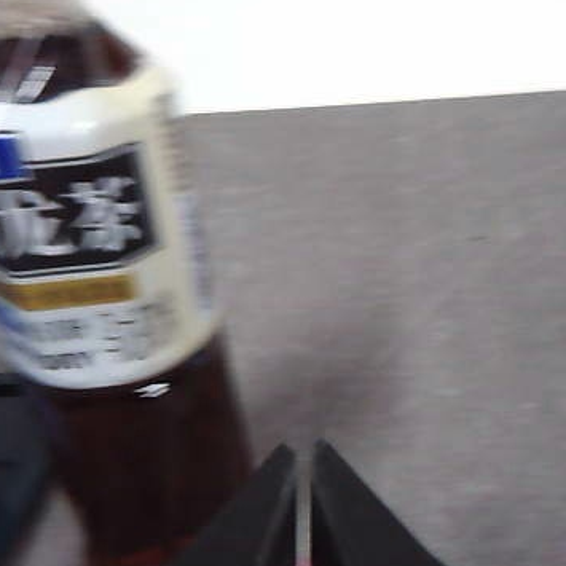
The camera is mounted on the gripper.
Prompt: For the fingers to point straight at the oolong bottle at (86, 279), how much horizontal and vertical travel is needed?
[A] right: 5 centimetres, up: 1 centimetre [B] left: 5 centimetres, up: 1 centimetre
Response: B

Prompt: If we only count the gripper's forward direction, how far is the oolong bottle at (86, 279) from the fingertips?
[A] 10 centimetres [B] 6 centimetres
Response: B

